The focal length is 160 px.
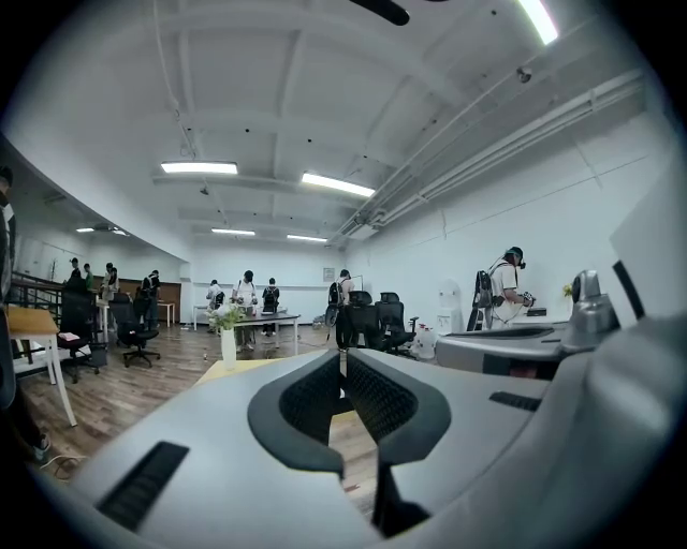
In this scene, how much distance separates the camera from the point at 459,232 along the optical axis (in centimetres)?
154.2

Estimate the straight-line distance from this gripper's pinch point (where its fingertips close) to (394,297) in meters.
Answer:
1.522

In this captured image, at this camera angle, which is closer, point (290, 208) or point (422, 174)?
point (422, 174)

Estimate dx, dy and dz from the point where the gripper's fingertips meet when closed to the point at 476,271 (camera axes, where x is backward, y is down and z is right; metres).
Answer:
(-1.252, -0.099, 1.340)

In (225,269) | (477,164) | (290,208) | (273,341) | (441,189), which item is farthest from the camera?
(225,269)

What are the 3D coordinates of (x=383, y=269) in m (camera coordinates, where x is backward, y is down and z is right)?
(-2.762, -0.116, 0.727)

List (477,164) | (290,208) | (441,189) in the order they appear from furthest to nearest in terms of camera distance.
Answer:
(290,208) > (441,189) > (477,164)

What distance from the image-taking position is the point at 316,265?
399.8 cm

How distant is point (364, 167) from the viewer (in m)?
1.905

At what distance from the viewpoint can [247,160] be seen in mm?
1603

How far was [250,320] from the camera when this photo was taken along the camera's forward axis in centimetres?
143.9

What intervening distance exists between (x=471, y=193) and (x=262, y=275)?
3961mm

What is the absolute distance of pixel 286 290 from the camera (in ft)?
12.042

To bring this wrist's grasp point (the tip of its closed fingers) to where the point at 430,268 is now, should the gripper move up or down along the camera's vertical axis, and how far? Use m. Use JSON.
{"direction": "up", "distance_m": 0.150}

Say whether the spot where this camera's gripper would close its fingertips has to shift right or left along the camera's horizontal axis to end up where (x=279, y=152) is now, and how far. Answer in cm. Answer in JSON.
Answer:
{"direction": "left", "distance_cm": 72.2}

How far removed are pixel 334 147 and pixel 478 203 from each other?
1.700 metres

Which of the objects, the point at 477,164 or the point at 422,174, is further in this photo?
the point at 422,174

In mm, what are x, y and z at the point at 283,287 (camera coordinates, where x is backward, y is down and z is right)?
(-3653, 271, -1346)

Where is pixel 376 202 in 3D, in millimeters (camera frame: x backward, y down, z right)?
(-2475, -1211, 559)

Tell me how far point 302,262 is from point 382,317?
2743 mm

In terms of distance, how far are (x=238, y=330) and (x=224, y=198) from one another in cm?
211.3

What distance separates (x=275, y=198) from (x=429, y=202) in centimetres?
226.7

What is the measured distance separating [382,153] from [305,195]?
1189 mm

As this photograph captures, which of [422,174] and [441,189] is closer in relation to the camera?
[441,189]

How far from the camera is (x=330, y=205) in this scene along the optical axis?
8.762 feet

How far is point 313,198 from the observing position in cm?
228.5

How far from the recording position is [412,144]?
152.3 centimetres
